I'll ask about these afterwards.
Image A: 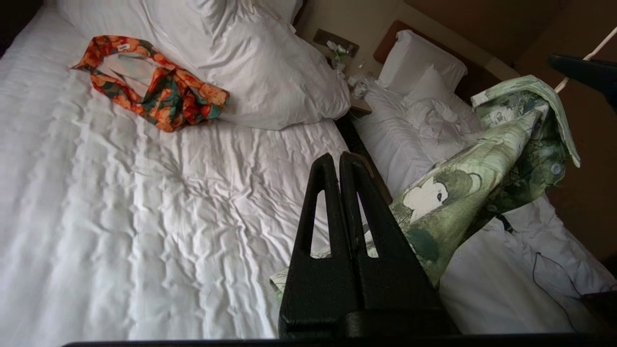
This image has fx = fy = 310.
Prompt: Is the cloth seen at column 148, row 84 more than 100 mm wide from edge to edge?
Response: yep

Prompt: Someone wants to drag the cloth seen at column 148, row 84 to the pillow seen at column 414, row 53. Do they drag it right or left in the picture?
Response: right

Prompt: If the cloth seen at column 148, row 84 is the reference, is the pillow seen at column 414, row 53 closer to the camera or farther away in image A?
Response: farther

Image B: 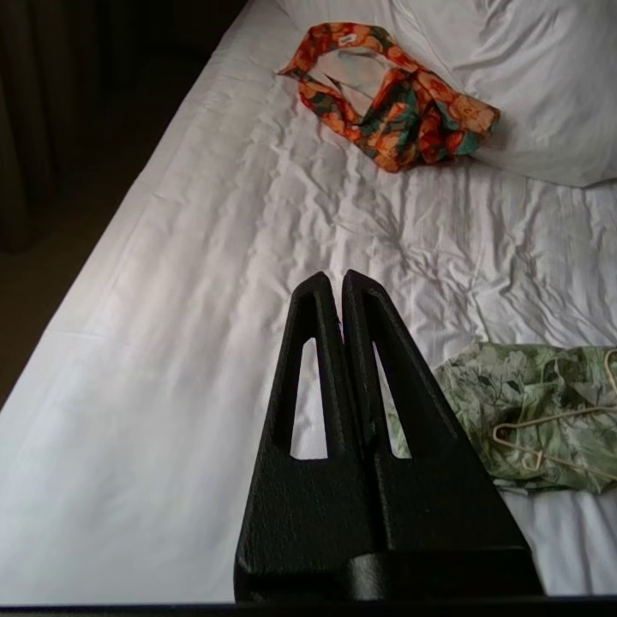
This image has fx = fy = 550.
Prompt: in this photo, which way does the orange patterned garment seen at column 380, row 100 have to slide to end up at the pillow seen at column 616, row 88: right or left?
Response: right

